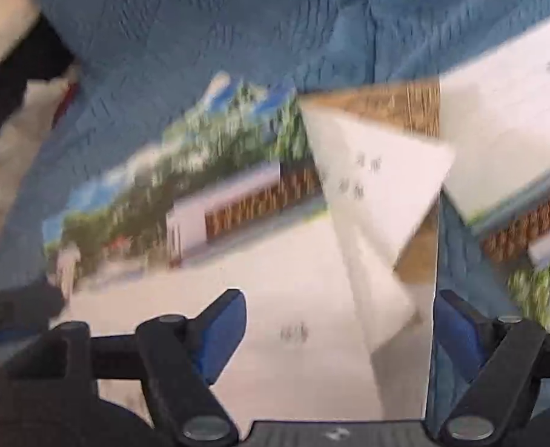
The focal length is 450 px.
In the real scene, the spot at (34, 142) and the spot at (509, 266) are separated by 45.4 centimeters, point to point.
The additional distance from the camera to the spot at (408, 10), beyond the spot at (380, 346), is 11.1 centimeters.
Depth-wise, of the spot at (509, 266) and the spot at (460, 18), the nearer is the spot at (509, 266).
